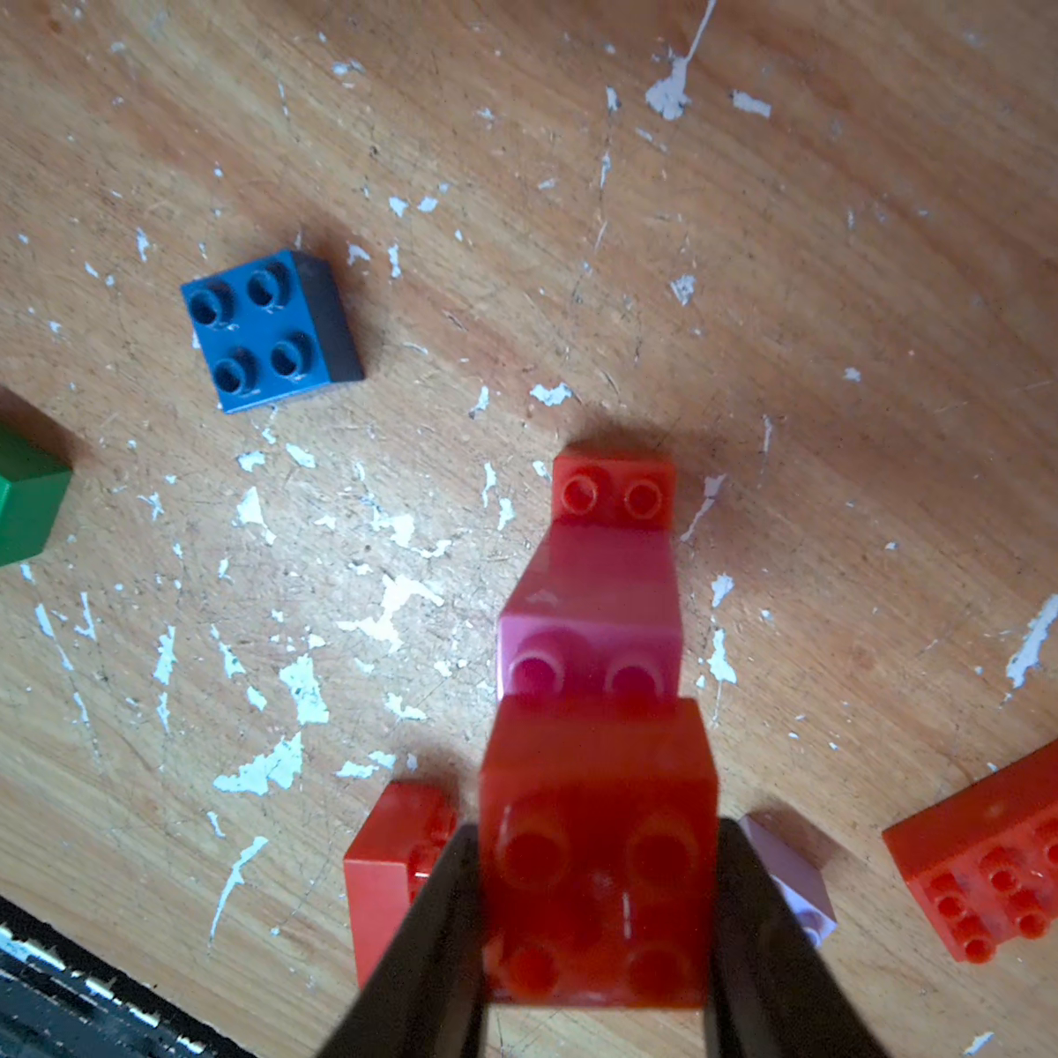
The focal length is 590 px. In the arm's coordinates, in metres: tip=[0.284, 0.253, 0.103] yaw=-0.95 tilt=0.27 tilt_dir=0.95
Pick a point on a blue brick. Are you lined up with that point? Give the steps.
Blue brick: pixel (265, 310)
Spot straight below the gripper: (601, 855)
Gap right in the image ≈ -0.092 m
Gap up in the image ≈ 0.085 m
Image right, in the arm's axes = (cos(yaw), sin(yaw)) = (cos(-0.95), sin(-0.95)) = (0.582, -0.813)
Image up, in the arm's axes = (-sin(yaw), cos(yaw)) = (0.813, 0.582)
Move = gap right · image right + gap up · image up = -0.092 · (0.582, -0.813) + 0.085 · (0.813, 0.582) = (0.016, 0.124) m
New position = tip + move = (0.284, 0.253) + (0.016, 0.124) = (0.300, 0.377) m
Distance to move = √(0.016² + 0.124²) = 0.125 m
Lined up (within 0.02 m)? 0.125 ≥ 0.02, so no
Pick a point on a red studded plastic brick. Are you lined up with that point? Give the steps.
Red studded plastic brick: pixel (1017, 853)
Spot straight below the gripper: (601, 855)
Gap right in the image ≈ 0.112 m
Gap up in the image ≈ -0.052 m
Image right, in the arm's axes = (cos(yaw), sin(yaw)) = (cos(-0.95), sin(-0.95)) = (0.582, -0.813)
Image up, in the arm's axes = (-sin(yaw), cos(yaw)) = (0.813, 0.582)
Move = gap right · image right + gap up · image up = 0.112 · (0.582, -0.813) + (-0.052) · (0.813, 0.582) = (0.023, -0.121) m
New position = tip + move = (0.284, 0.253) + (0.023, -0.121) = (0.307, 0.132) m
Distance to move = √(0.023² + (-0.121)²) = 0.123 m
Lined up (within 0.02 m)? 0.123 ≥ 0.02, so no
